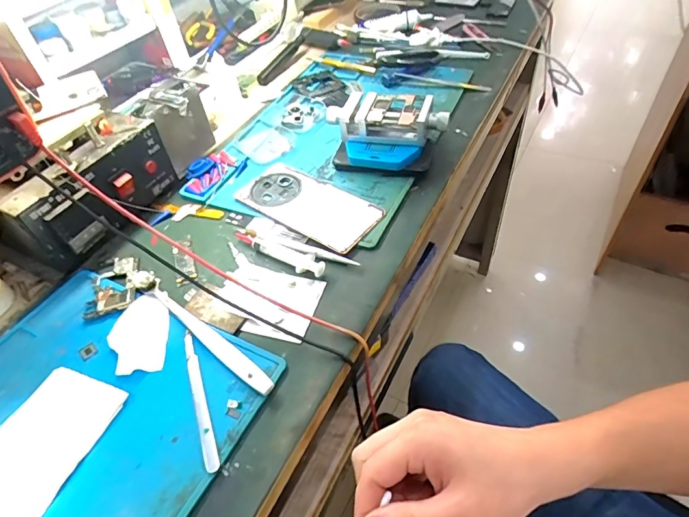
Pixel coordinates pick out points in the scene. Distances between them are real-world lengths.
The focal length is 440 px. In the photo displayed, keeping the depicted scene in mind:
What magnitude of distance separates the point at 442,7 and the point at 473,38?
0.677ft

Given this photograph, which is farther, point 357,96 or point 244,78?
point 244,78

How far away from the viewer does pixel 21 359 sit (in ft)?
1.231

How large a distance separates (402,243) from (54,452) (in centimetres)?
32.7

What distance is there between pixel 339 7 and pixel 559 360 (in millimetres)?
1086

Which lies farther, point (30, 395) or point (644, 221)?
point (644, 221)

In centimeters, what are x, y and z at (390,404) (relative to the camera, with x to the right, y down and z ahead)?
(11.5, 36.5, 110.8)

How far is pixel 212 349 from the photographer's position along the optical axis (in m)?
0.362

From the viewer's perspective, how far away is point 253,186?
503mm

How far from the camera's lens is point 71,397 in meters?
0.349

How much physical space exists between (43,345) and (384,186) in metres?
0.357

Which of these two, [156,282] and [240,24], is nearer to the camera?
[156,282]

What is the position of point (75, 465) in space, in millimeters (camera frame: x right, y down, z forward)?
(-190, 146, 312)

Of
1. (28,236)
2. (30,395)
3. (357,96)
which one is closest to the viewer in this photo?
(30,395)

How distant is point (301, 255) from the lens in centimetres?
42.4

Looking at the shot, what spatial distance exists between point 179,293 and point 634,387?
1.296 metres

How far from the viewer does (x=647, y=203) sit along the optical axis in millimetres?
1157

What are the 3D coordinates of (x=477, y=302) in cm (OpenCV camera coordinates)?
(39.7, 13.3, 132.4)

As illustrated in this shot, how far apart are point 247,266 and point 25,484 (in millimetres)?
232

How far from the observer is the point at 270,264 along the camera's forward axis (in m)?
0.430

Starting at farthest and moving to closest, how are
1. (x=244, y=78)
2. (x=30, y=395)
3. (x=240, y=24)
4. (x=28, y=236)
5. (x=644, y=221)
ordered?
(x=644, y=221) → (x=240, y=24) → (x=244, y=78) → (x=28, y=236) → (x=30, y=395)

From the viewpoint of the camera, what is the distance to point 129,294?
16.22 inches

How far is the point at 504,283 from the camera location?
134.8 centimetres
